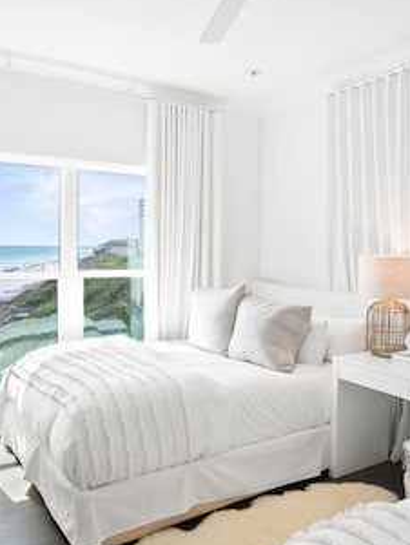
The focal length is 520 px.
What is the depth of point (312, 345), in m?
3.385
